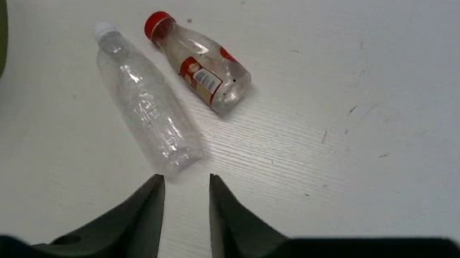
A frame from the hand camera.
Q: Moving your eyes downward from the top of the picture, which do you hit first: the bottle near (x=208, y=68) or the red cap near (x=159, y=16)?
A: the red cap
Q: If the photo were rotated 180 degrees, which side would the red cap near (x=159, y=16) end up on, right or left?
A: right
